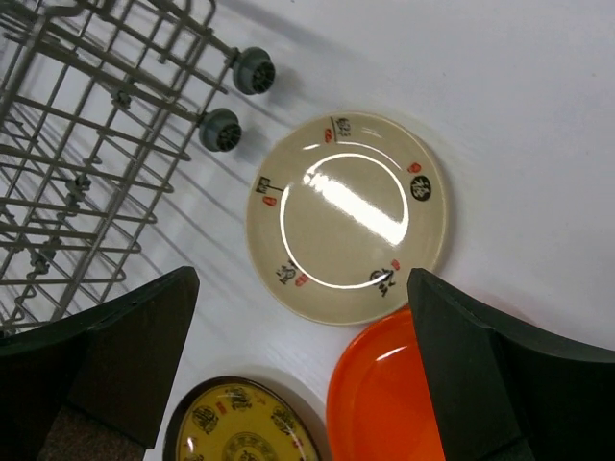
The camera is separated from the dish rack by 16.4 inches.
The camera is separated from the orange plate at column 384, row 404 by 10.0 inches.
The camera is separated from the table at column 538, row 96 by 9.3 inches.
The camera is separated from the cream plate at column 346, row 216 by 11.1 inches.
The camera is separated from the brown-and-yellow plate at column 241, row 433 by 11.7 inches.
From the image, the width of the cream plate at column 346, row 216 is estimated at 6.0 inches.
